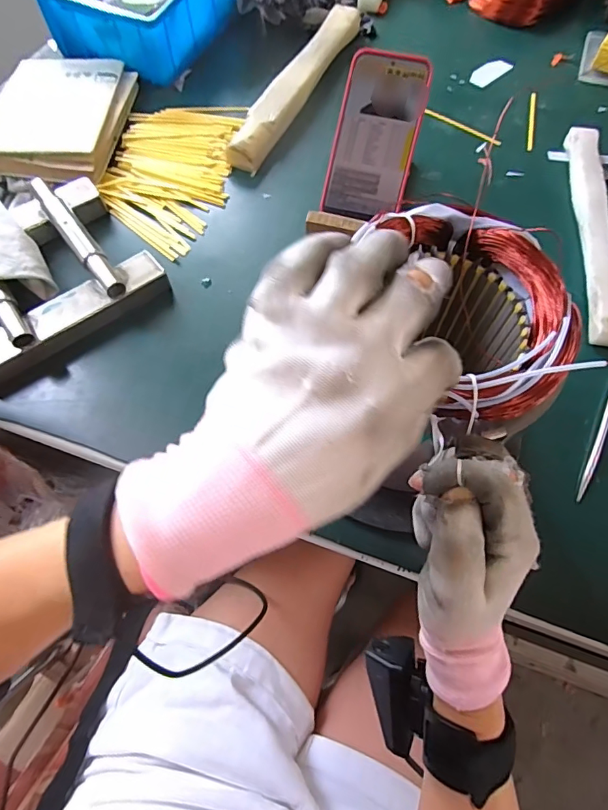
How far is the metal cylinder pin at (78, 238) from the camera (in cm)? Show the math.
Opposite edges: (32, 179), (121, 295)
Physical span across the line of sight ≈ 14.7 cm
Span in pixels = √((121 - 32)² + (295 - 179)²) = 146 px
Focal length ≈ 470 px
Distance from the camera = focal length · physical span / span in pixels = 470 · 14.7 / 146 = 47.3 cm
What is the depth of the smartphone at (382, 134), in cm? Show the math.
Opposite edges: (395, 52), (358, 218)
Physical span across the line of sight ≈ 17.2 cm
Span in pixels = √((395 - 358)² + (218 - 52)²) = 170 px
Distance from the camera = focal length · physical span / span in pixels = 470 · 17.2 / 170 = 47.6 cm
